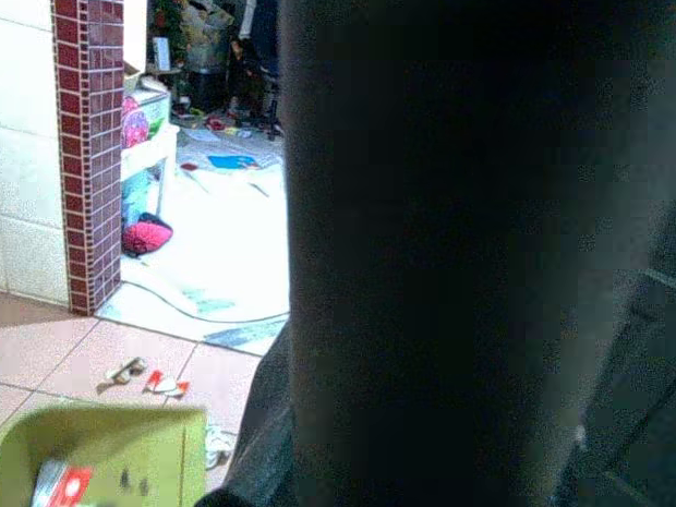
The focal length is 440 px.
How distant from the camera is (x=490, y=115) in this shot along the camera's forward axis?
0.062m

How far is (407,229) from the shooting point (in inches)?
2.62

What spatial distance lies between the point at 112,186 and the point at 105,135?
156 mm

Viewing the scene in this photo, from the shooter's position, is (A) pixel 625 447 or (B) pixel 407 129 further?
(A) pixel 625 447

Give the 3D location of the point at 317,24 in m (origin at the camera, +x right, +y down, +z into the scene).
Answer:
(-0.003, -0.033, 0.064)

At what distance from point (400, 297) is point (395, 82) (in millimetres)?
32

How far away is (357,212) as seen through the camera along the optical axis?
0.068 metres

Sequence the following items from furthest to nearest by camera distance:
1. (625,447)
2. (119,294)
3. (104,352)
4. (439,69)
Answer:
(119,294), (104,352), (625,447), (439,69)

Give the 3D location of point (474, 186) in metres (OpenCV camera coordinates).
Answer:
(0.020, -0.010, 0.064)

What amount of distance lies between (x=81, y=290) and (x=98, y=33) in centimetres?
65.1

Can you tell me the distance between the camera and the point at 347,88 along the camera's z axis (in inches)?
2.53

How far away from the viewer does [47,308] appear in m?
1.217

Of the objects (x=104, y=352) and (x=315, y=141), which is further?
(x=104, y=352)

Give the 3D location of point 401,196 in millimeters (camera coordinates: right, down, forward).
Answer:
(9, -8, 66)

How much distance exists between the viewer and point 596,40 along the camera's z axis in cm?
5.9

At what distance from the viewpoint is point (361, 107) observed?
0.211 feet

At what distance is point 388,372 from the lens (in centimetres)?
7.3

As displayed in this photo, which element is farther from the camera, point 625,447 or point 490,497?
point 625,447

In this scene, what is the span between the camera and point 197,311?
136.2 cm

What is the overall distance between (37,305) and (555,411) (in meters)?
1.429

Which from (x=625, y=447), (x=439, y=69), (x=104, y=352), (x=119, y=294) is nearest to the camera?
(x=439, y=69)

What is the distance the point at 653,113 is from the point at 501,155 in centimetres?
2.2

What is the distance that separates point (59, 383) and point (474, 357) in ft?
3.910
